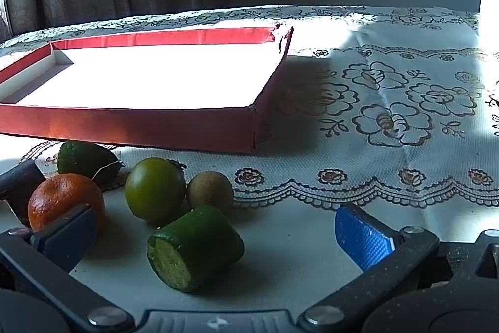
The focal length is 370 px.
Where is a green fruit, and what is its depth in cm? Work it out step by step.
Position in the image: (155, 190)
Edges: (144, 220), (166, 160)
Apparent span = √((166 - 144)² + (220 - 160)²) = 64 px
Physical span ≈ 3.6 cm
Depth = focal length × physical span / apparent span = 370 × 3.6 / 64 = 20.8 cm
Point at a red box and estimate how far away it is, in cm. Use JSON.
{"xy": [191, 89], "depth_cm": 35.6}
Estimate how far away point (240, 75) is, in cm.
37.0
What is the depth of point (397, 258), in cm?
7.4
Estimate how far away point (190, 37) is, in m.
0.425
